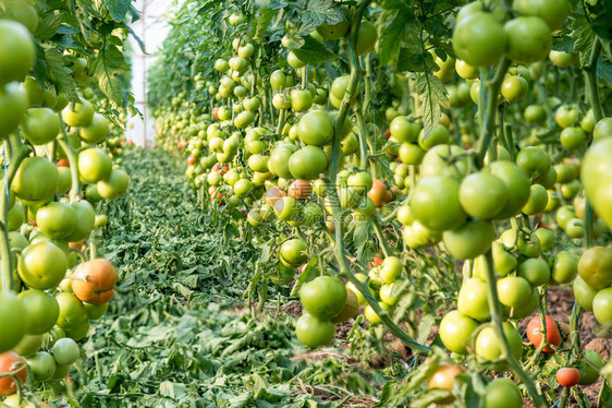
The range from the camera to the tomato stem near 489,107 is 849 mm.
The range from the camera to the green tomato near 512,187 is 813 mm.
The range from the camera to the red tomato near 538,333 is 1403 mm.
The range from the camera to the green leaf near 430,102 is 1292 mm.
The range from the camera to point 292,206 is 1385 mm.
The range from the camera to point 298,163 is 1135 mm.
